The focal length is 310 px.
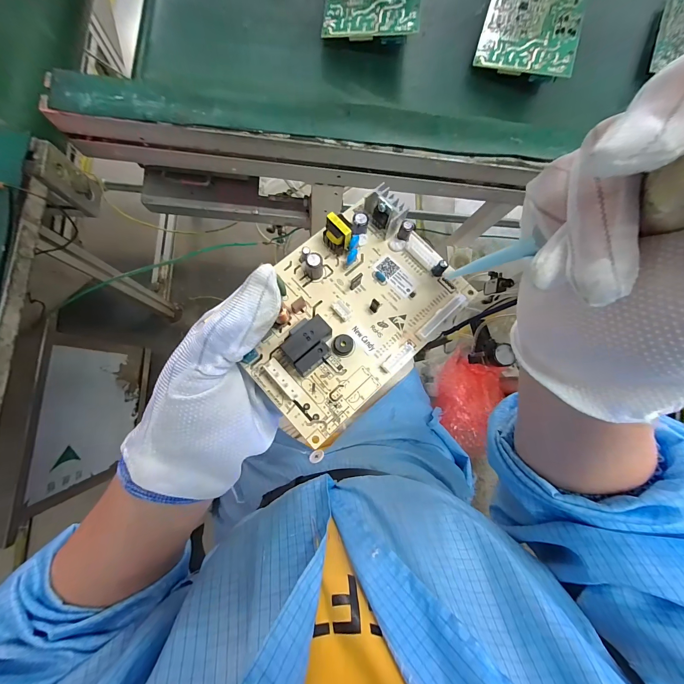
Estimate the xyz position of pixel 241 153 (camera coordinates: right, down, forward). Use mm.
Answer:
(-106, -200, 324)

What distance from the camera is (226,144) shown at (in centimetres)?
31.3

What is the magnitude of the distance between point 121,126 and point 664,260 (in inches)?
16.43

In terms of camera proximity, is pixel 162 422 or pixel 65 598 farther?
pixel 65 598

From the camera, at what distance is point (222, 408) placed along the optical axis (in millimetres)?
165

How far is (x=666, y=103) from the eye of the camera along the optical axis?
0.078 m

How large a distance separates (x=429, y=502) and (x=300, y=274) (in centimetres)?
18.7

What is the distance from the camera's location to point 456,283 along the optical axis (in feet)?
0.648

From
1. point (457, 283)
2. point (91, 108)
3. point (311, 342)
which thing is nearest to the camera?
point (311, 342)

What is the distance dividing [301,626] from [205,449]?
3.89 inches

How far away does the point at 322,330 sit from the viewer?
16.9cm

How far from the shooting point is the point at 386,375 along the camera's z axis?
0.595 ft

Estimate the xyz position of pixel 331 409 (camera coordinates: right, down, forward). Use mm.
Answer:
(-6, 39, 175)

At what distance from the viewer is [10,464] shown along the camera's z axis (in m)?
0.498

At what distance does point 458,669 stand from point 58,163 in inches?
20.46

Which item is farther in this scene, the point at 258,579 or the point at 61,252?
the point at 61,252

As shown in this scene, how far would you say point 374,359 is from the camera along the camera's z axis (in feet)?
0.599

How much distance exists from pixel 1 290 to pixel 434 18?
533mm

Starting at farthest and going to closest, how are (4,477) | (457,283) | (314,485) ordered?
(4,477) → (314,485) → (457,283)

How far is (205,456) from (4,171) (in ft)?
1.154

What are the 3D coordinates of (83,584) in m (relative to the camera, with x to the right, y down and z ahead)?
(-0.173, 0.162, 0.204)

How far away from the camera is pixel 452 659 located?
0.468 ft

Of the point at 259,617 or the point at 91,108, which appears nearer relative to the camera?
the point at 259,617
